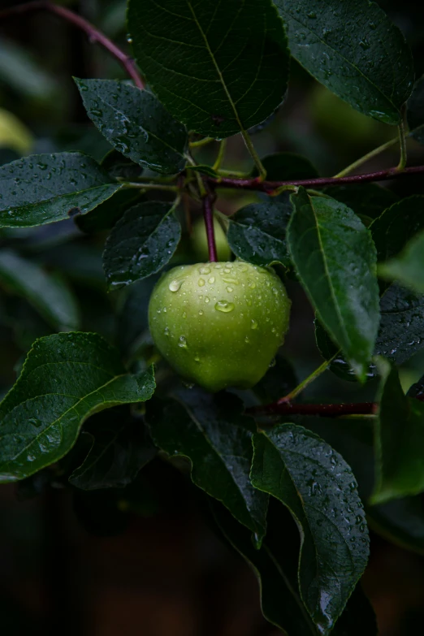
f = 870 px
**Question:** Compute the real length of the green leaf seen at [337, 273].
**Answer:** 7.6 centimeters.

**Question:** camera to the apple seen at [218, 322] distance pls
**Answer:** 38.8 centimeters.

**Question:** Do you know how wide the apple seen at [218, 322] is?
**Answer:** 6.3 centimeters.

